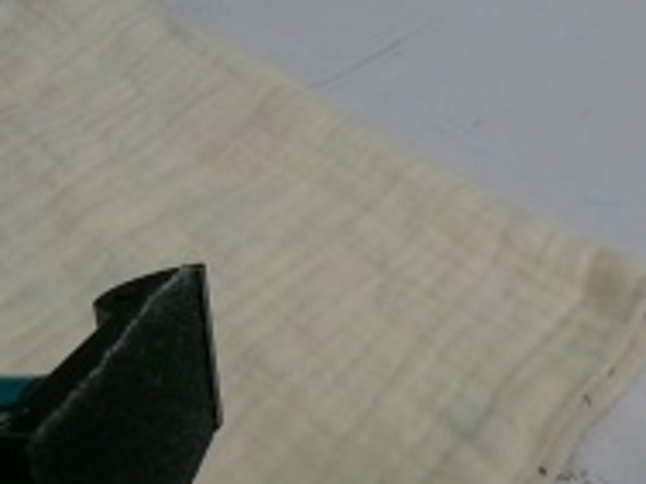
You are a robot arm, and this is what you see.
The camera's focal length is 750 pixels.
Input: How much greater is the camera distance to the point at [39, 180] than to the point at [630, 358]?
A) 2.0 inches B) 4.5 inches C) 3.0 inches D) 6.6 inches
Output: C
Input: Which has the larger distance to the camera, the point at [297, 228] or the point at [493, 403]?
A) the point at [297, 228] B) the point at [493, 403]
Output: A
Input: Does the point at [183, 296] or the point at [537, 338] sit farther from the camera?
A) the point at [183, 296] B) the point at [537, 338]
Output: B
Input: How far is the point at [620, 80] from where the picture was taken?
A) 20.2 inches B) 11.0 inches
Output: B
